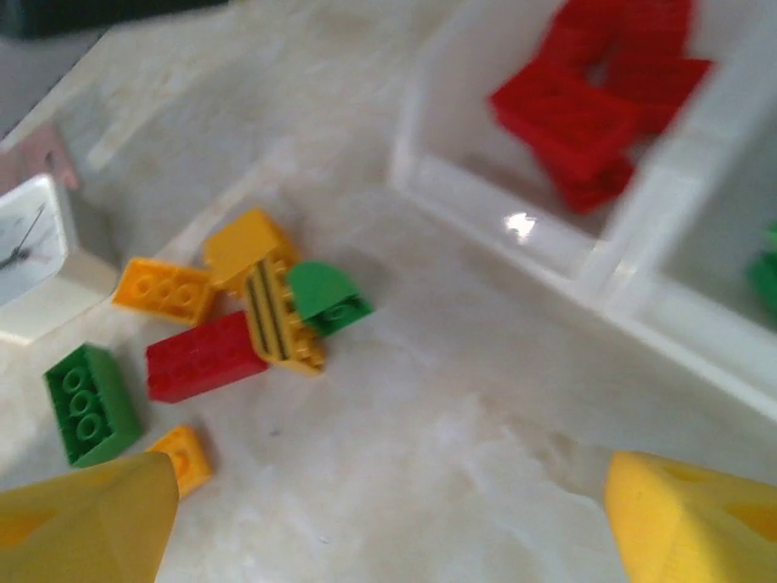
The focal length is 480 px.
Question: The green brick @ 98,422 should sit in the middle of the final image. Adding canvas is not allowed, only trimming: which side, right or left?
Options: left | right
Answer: right

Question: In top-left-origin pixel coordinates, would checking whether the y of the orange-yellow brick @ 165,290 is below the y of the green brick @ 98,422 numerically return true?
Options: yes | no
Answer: yes

